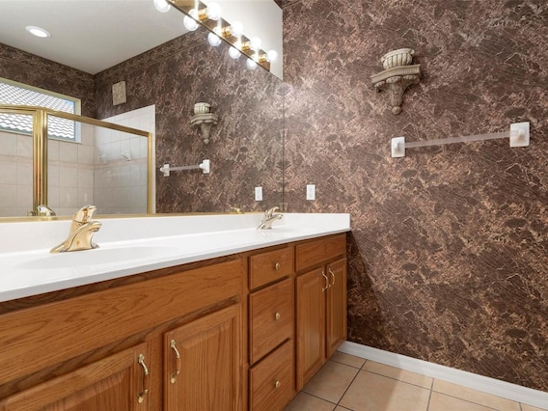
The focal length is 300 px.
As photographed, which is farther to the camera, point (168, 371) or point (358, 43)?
point (358, 43)

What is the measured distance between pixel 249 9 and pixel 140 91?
1.20 metres

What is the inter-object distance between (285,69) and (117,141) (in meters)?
1.57

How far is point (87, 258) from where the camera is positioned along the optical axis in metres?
1.05

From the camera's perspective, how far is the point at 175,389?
33.9 inches

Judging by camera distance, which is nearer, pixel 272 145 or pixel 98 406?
pixel 98 406

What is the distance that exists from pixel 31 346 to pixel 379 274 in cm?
185

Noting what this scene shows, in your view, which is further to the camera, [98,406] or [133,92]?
[133,92]

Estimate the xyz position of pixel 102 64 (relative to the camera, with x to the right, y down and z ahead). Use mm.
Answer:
(-709, -585, 1246)

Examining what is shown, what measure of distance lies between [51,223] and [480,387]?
228cm

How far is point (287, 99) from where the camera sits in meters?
2.40

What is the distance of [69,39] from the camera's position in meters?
1.14

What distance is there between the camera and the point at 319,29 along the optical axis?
2.23 metres

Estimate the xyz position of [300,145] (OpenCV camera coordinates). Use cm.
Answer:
(20, -46, 231)

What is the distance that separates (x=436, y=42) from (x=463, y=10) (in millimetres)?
201

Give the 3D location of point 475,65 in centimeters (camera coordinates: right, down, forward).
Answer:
(113, -79, 168)

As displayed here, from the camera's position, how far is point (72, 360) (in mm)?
659

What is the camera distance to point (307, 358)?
1.55m

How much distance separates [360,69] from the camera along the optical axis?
2.05 metres

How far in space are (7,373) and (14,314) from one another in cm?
11

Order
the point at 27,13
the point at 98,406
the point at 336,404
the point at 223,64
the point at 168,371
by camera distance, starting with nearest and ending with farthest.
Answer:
the point at 98,406
the point at 168,371
the point at 27,13
the point at 336,404
the point at 223,64

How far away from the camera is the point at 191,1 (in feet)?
5.29

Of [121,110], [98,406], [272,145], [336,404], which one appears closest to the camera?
[98,406]
